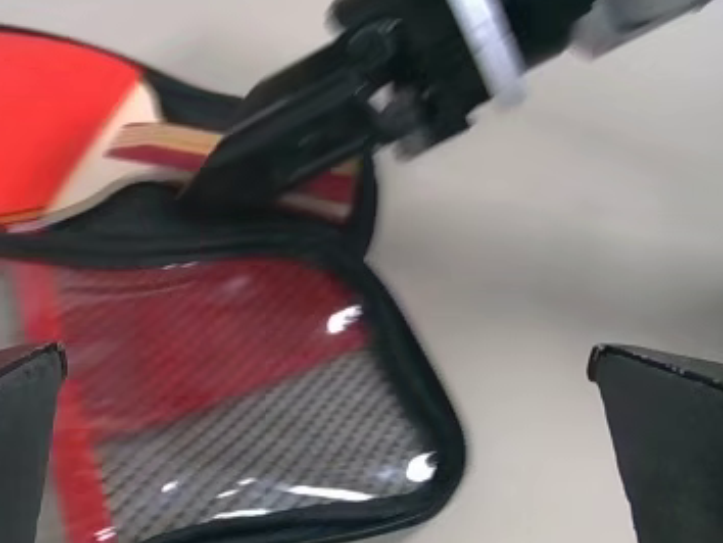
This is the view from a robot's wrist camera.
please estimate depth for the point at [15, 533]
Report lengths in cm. 7.9
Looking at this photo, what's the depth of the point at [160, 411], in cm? 23.3
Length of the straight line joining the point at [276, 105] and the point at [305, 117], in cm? 1.6
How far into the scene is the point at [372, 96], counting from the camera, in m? 0.267
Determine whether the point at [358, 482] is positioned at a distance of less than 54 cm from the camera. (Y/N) Y
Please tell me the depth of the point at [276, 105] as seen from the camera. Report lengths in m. 0.279
